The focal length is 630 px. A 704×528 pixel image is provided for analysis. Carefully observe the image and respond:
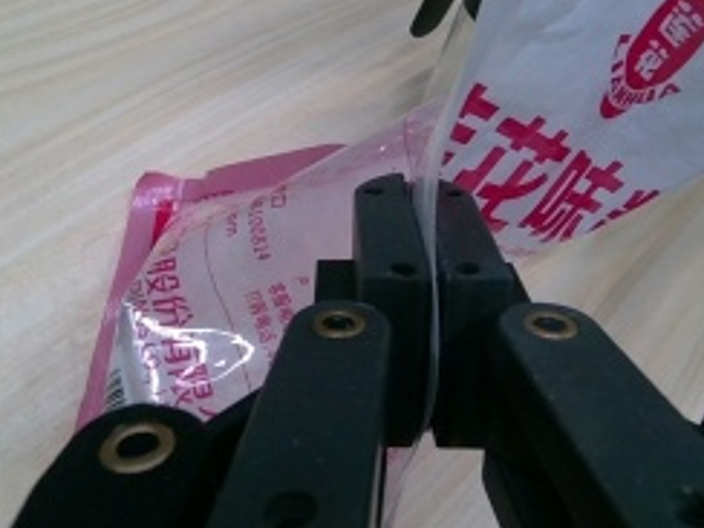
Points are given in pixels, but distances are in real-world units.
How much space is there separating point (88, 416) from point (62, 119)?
0.112m

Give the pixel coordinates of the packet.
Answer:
[621,70]

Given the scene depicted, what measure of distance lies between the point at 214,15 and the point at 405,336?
232 mm

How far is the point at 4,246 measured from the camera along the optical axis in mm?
193

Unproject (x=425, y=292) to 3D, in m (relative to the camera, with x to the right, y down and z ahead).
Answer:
(0.010, 0.004, 0.083)

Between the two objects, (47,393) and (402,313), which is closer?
(402,313)

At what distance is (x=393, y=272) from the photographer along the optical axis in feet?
0.284

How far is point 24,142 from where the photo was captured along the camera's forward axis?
215 mm

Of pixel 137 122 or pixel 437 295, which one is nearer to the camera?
pixel 437 295

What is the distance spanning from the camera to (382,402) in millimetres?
63

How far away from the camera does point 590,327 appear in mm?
75

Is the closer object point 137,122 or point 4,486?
point 4,486

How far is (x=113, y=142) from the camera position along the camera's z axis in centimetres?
22.3

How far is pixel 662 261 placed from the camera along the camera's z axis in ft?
0.831

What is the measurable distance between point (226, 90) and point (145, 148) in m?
0.044

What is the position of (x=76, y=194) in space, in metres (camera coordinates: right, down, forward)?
(-0.091, -0.023, 0.208)

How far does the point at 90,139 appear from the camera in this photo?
0.222 metres

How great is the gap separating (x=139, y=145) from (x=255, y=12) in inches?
3.73
